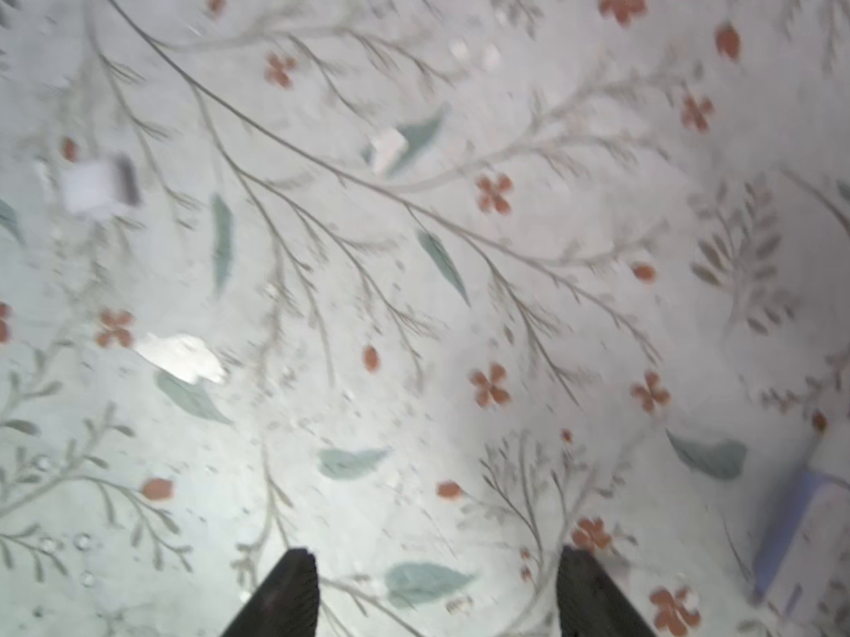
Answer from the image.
- Distance between end-effector fingertips and the white-and-purple usb drive @ (817, 519)?
- 132 mm
